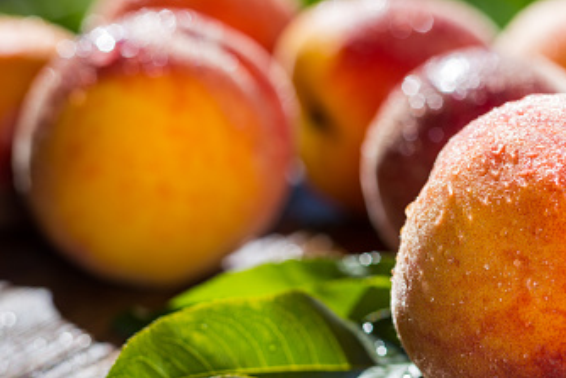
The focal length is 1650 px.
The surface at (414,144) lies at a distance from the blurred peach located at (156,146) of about 6.7cm.
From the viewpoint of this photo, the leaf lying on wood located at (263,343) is 34.0cm away.
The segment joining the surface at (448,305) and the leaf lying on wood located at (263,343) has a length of 5.2cm.
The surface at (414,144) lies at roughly 40.7cm from the camera.
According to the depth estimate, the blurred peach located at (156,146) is 42.0cm from the camera.
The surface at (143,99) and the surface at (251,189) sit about 3.9cm from each other.
